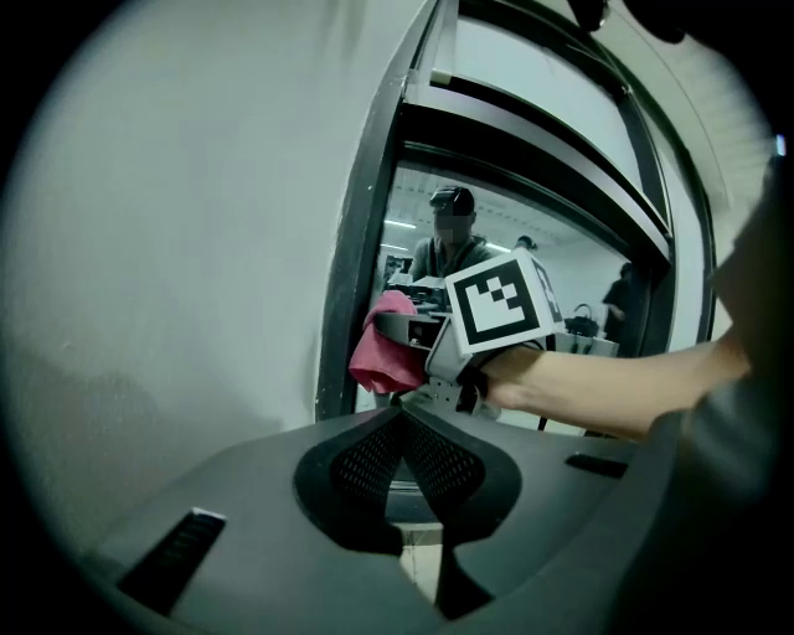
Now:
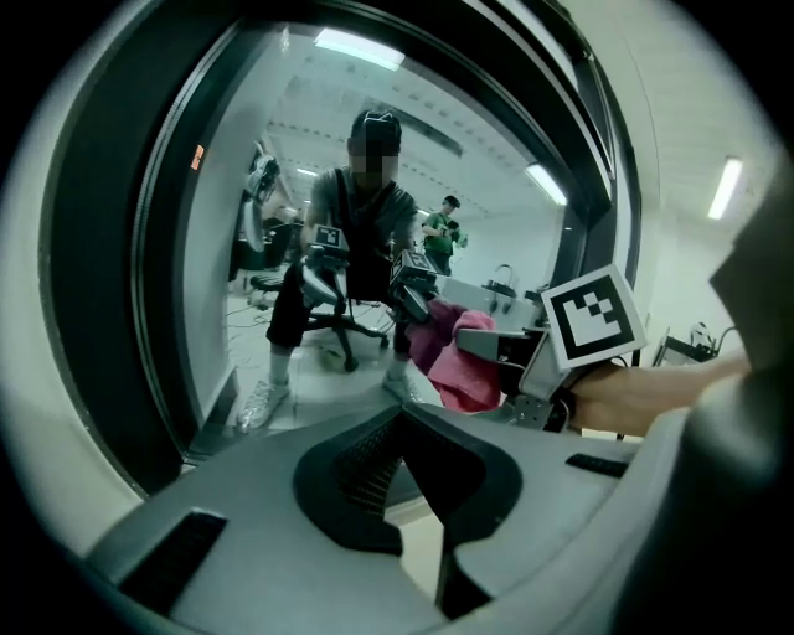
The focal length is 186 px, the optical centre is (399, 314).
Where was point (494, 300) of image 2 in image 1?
[575, 342]
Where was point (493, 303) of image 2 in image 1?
[574, 345]
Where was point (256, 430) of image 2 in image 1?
hidden
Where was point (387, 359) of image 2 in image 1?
hidden
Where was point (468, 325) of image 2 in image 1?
moved
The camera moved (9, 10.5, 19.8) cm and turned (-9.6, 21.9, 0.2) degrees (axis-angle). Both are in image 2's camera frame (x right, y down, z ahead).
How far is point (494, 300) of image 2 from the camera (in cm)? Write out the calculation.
In image 1: (575, 342)
Lens distortion: too large to triangulate
Depth ≈ 138.1 cm
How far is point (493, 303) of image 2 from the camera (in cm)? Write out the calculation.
In image 1: (574, 345)
Lens distortion: too large to triangulate
Depth ≈ 138.4 cm
